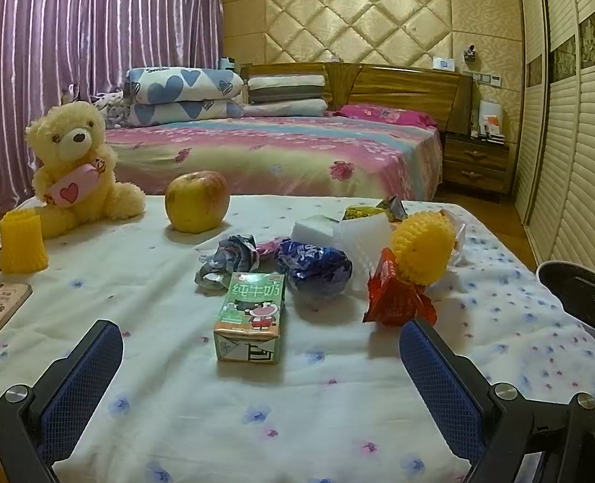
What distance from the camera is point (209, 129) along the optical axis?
1.392 metres

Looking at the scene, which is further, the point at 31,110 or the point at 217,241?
the point at 31,110

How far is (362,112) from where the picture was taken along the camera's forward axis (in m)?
2.295

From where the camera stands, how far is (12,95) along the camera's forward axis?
1508 millimetres

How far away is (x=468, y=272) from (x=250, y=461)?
32.4cm

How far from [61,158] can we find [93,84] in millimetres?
2291

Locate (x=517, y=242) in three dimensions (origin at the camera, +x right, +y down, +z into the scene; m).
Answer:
(1.271, 0.022, 1.635)

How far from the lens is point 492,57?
2.119m

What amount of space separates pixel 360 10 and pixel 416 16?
51.4 cm

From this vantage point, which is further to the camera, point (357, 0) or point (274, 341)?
point (357, 0)

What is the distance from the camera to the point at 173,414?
19.4cm

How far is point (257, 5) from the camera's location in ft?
9.310

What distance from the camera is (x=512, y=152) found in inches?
91.95

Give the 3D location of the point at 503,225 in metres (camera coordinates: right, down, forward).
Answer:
(1.316, -0.086, 1.851)

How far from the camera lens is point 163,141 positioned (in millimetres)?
1214

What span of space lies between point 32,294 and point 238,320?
25.0 centimetres

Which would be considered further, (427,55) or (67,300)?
(427,55)

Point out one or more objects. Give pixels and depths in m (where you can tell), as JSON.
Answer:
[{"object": "green milk carton", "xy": [252, 316], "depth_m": 0.256}, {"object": "teddy bear", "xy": [76, 166], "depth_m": 0.425}, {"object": "apple", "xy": [198, 202], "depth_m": 0.434}, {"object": "yellow cup", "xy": [21, 242], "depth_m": 0.313}, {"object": "yellow foam net", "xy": [423, 245]}, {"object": "red wrapper", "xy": [393, 299], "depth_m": 0.263}]
